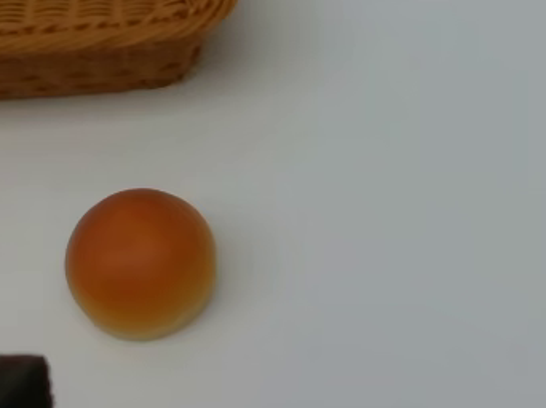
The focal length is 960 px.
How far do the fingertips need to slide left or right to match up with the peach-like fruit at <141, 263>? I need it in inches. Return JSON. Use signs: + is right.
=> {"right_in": -3.2}
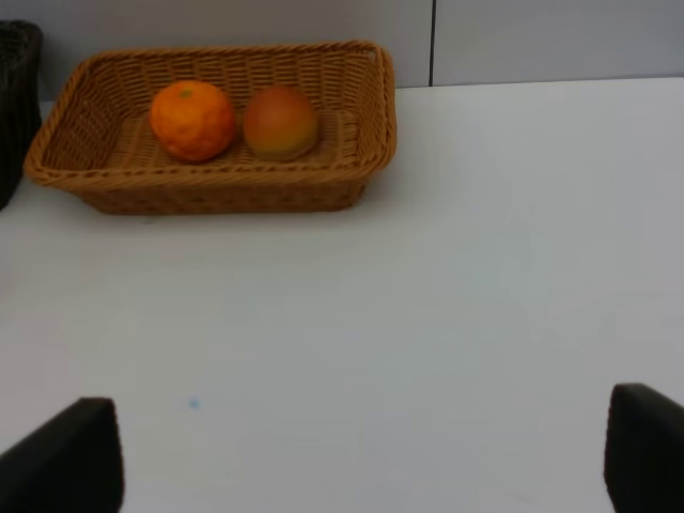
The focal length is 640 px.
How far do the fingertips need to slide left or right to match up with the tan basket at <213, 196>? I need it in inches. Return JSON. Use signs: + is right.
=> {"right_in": -4.3}
